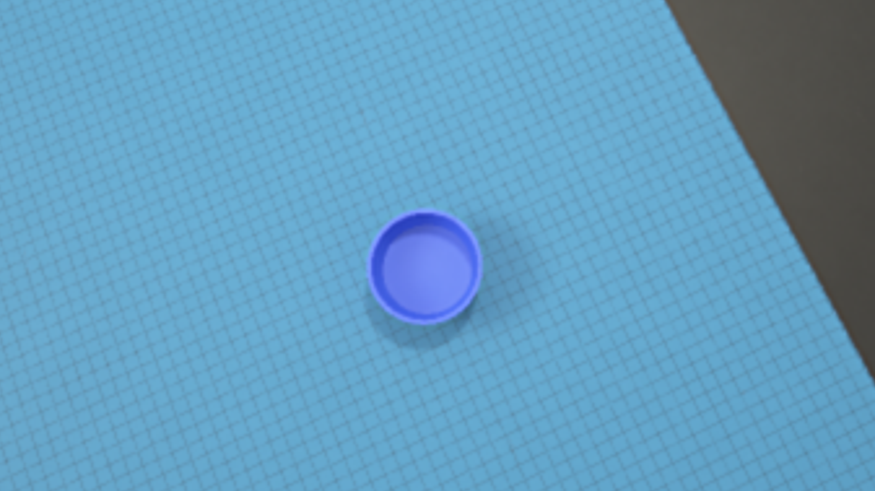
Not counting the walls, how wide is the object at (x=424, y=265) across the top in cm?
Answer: 5.9
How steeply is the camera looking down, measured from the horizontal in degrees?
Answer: 81
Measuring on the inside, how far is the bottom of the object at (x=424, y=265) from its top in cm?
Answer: 1.8
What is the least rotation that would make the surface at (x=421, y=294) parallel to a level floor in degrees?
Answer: 1
